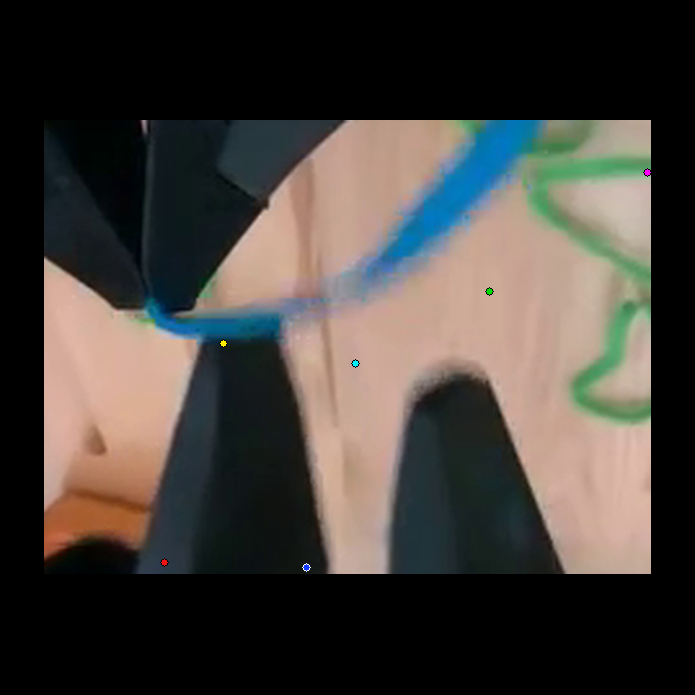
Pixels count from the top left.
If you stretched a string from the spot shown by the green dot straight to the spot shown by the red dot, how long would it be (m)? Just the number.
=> 0.244
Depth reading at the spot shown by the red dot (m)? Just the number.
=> 0.116
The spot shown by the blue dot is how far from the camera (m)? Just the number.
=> 0.144
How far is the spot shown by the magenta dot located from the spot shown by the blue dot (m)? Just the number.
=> 0.207
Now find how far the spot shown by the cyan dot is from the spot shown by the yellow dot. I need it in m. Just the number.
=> 0.273
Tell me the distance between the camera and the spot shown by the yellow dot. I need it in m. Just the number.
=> 0.111
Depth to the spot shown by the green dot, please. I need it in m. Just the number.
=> 0.340
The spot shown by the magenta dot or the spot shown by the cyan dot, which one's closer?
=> spot shown by the magenta dot
